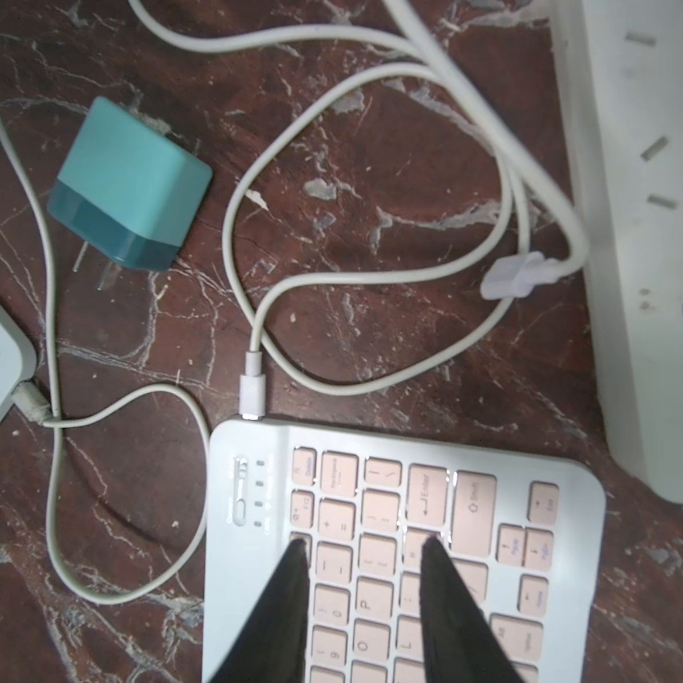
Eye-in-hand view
Robot, how far are your fingertips from the small white plug at 502,284? Answer in a sentence.
=> It measures 0.083 m.
so is the teal charger at 128,192 left of the tool tip or what
=> yes
Pick whichever of the white keyboard at 357,492 and the white power strip at 663,91 is closer to the fingertips. Answer in a sentence.
=> It would be the white keyboard.
Along the approach direction, how far is the teal charger at 128,192 past the fingertips? Answer in a sentence.
=> I'd say 0.078 m.
